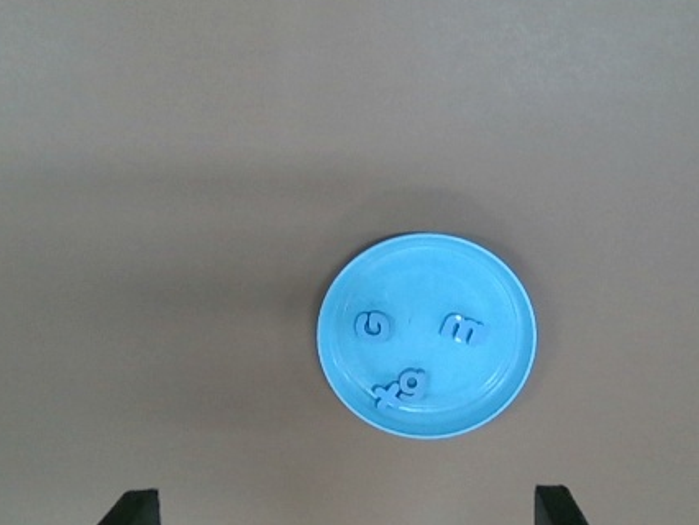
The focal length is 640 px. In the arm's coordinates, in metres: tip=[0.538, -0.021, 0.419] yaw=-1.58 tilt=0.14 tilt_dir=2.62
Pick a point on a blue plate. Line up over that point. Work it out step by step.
Blue plate: at (427, 320)
Where the gripper would land: (405, 221)
Error right in the picture ≈ 0.020 m
Error up in the picture ≈ -0.093 m
Picture right, in the arm's axes = (cos(yaw), sin(yaw)) = (cos(-1.58), sin(-1.58)) = (-0.009, -1.000)
Picture up, in the arm's axes = (-sin(yaw), cos(yaw)) = (1.000, -0.009)
Move = error right * picture right + error up * picture up = 0.020 * (-0.009, -1.000) + (-0.093) * (1.000, -0.009) = (-0.093, -0.019) m
Target = tip + move = (0.538, -0.021) + (-0.093, -0.019) = (0.445, -0.040) m
Length of the move = sqrt((-0.093)^2 + (-0.019)^2) = 0.095 m
Lined up before the move (within 0.02 m)? 0.095 >= 0.02, so no
